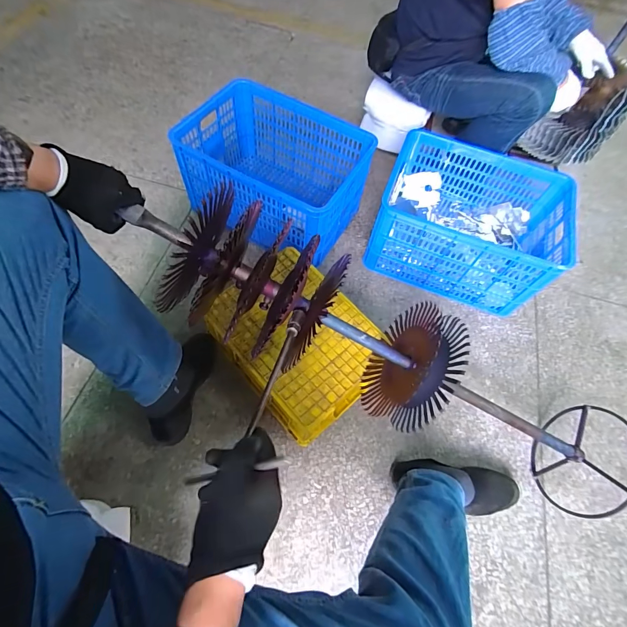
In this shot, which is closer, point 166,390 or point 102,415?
point 166,390

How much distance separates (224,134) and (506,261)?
2.803 feet

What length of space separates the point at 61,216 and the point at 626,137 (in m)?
1.699

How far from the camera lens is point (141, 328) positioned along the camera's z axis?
645mm

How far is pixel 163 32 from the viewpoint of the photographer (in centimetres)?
135.3

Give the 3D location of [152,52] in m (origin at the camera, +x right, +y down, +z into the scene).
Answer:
(-0.591, -0.959, 1.301)

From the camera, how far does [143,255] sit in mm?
991

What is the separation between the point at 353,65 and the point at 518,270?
100.8 centimetres

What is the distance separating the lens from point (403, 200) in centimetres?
101.5

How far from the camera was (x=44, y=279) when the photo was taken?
46.0 centimetres

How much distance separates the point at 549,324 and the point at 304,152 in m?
0.849

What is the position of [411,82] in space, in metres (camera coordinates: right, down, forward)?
(0.263, -0.619, 0.947)

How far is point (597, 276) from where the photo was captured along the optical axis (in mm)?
998

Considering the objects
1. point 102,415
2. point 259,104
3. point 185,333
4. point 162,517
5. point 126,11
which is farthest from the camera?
point 126,11

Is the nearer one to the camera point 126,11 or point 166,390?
point 166,390

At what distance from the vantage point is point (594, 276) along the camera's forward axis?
100.0 cm

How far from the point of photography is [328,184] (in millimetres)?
1110

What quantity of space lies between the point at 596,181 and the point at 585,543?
1.052 m

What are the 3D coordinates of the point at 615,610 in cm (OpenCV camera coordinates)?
(57.0, 56.0, 66.6)

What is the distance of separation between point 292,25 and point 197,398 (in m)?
1.476

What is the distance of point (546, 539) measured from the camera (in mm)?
728

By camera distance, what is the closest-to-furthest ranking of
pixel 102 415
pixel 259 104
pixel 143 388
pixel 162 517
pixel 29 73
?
pixel 143 388 < pixel 162 517 < pixel 102 415 < pixel 259 104 < pixel 29 73

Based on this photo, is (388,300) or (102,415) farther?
(388,300)
